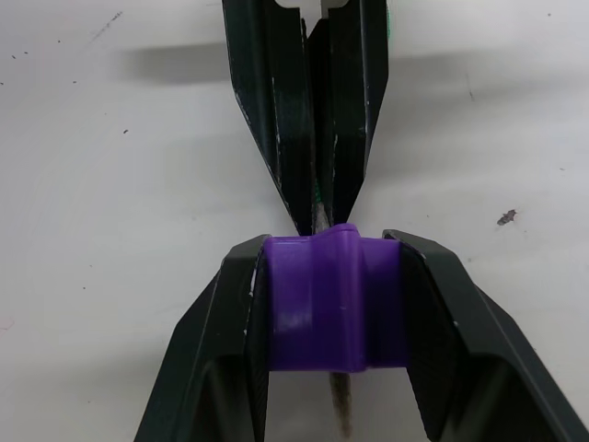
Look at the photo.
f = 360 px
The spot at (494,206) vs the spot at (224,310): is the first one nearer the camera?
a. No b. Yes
a
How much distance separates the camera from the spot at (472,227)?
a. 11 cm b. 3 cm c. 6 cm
a
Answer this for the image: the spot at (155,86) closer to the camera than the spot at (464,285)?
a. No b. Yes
a
